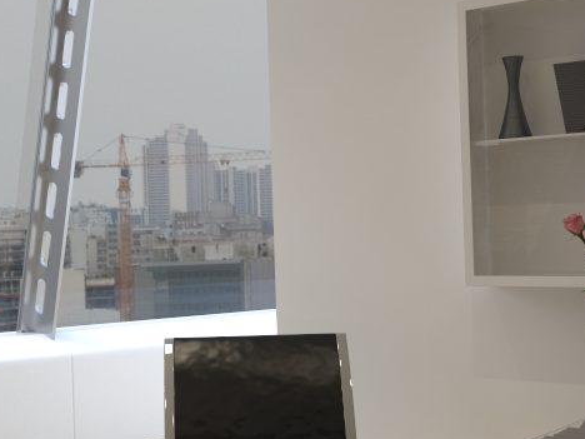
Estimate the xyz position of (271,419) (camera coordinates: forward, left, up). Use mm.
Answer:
(3644, 69, -656)

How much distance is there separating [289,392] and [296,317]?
609mm

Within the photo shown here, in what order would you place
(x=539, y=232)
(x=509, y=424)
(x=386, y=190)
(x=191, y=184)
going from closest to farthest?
(x=539, y=232), (x=509, y=424), (x=386, y=190), (x=191, y=184)

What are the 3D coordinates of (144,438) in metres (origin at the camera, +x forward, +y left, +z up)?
(6.60, 0.89, -1.31)

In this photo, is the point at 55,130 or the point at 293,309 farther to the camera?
the point at 55,130

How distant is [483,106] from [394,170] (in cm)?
50

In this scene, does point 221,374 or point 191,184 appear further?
point 191,184

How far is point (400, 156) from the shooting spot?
3996 millimetres

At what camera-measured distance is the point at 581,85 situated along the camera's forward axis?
3.44 metres

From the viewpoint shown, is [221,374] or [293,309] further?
[293,309]

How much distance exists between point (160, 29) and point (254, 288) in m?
2.03

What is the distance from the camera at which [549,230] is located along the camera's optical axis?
3503 mm

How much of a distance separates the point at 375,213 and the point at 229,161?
11.2 ft

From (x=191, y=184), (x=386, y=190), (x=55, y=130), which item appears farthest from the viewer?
(x=191, y=184)

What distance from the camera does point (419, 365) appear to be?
396 centimetres

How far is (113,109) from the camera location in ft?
21.9

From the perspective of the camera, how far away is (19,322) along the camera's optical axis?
6.62m

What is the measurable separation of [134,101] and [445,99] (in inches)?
128

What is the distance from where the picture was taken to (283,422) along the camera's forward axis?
3.64m

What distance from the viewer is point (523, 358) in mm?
3738

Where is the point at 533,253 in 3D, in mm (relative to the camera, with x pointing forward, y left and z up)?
(3532, -742, -105)

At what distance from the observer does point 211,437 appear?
361cm

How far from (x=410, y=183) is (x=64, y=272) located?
3.34m
